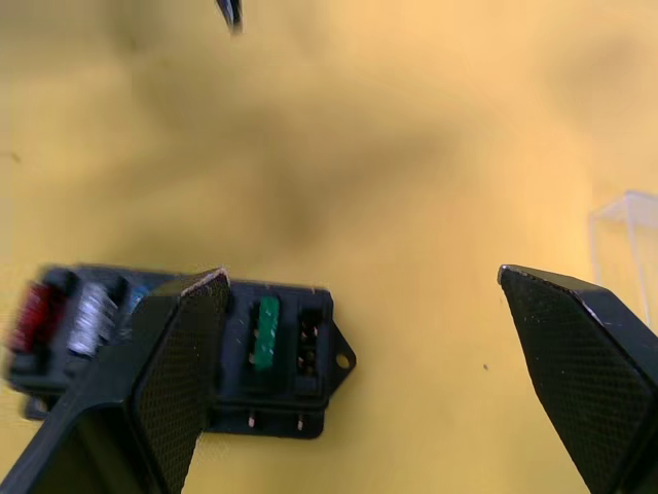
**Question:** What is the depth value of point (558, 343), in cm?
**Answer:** Around 8 centimeters.

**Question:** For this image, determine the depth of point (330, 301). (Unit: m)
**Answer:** Around 0.13 meters.

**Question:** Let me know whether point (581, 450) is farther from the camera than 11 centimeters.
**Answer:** No.

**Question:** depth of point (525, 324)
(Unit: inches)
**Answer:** Around 4 inches.

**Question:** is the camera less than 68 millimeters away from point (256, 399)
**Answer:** No.

